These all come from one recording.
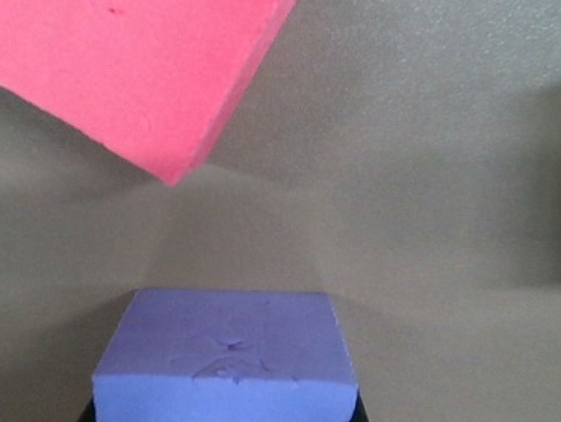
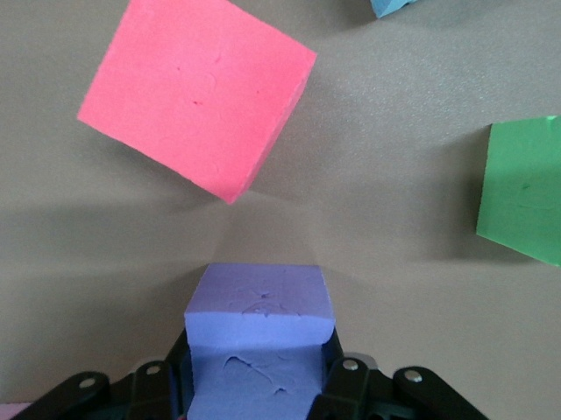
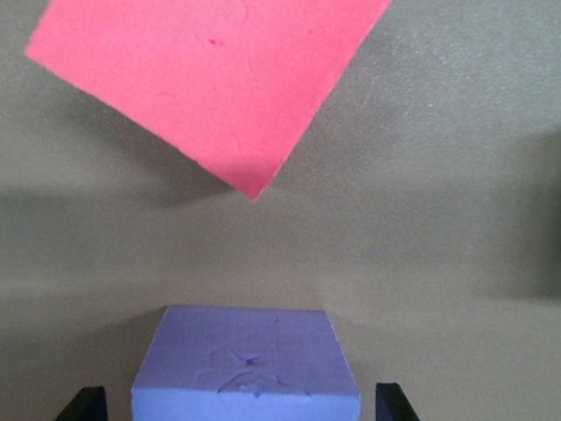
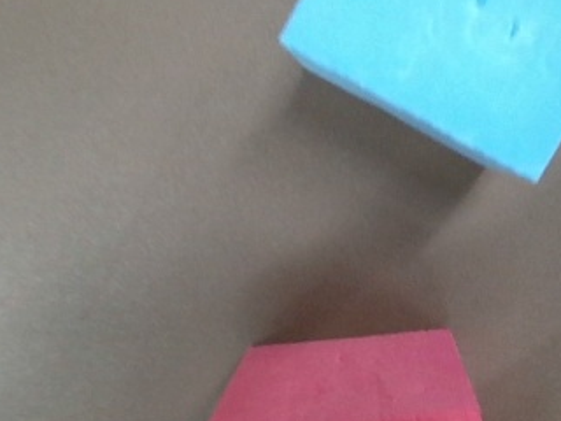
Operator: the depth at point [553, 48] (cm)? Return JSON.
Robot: {"value_cm": 12.9}
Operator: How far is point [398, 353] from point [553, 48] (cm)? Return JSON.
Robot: {"value_cm": 9.0}
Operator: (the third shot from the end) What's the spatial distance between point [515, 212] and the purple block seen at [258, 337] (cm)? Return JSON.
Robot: {"value_cm": 12.5}
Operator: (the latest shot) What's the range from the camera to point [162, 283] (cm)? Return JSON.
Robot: {"value_cm": 20.7}
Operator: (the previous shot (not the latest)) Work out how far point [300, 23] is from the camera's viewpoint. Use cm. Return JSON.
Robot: {"value_cm": 10.0}
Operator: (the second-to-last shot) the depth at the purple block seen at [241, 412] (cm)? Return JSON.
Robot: {"value_cm": 11.6}
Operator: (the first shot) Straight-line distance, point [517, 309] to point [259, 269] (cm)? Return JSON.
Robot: {"value_cm": 8.4}
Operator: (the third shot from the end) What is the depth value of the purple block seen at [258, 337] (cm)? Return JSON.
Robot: {"value_cm": 12.9}
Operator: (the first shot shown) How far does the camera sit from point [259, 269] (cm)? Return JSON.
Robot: {"value_cm": 18.4}
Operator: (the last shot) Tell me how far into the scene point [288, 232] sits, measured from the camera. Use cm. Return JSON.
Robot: {"value_cm": 20.0}
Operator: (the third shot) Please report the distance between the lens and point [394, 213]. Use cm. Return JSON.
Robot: {"value_cm": 17.0}
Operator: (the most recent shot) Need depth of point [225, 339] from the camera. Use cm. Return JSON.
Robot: {"value_cm": 20.7}
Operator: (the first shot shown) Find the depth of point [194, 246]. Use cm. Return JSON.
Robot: {"value_cm": 18.2}
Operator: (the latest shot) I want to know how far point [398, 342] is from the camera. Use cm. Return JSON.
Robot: {"value_cm": 18.8}
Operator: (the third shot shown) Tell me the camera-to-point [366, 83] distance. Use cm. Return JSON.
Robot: {"value_cm": 16.3}
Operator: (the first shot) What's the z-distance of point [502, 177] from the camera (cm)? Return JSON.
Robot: {"value_cm": 18.1}
